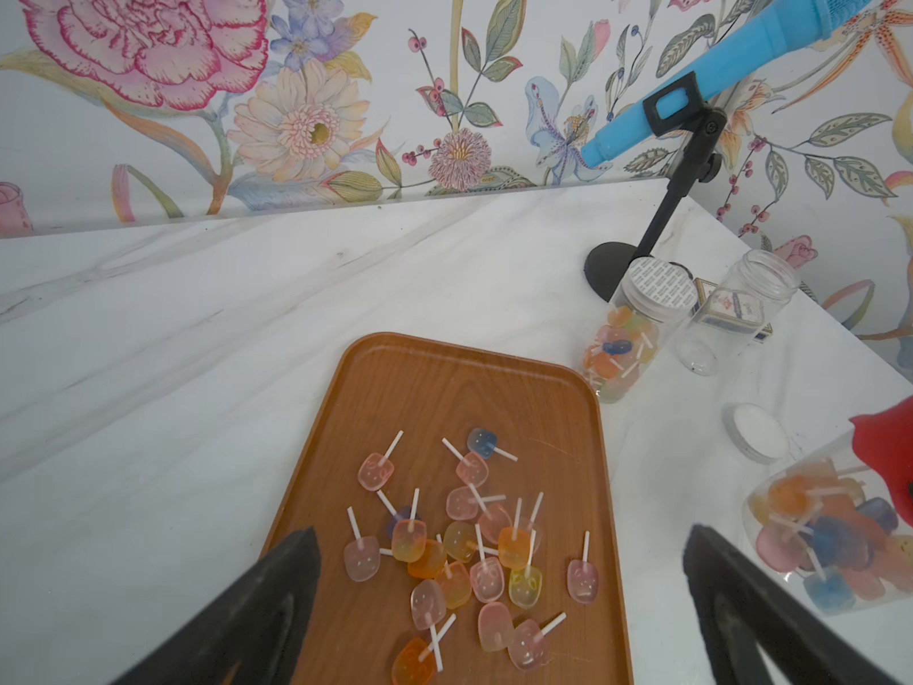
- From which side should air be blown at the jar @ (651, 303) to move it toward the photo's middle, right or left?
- right
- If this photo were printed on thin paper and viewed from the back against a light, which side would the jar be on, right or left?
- left
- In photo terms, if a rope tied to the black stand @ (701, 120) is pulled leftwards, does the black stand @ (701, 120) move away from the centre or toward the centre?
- toward the centre
